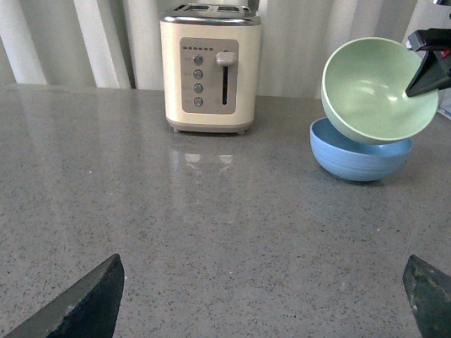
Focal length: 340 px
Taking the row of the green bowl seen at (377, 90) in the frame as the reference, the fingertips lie below it.
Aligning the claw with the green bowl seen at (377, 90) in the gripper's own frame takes 7.8 inches right and 1.4 inches down.
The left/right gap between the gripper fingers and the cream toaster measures 1.5 inches left.
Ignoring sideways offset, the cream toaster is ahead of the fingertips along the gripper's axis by 17.5 inches.
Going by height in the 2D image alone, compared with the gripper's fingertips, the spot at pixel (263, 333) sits lower.
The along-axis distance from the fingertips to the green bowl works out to 15.7 inches.
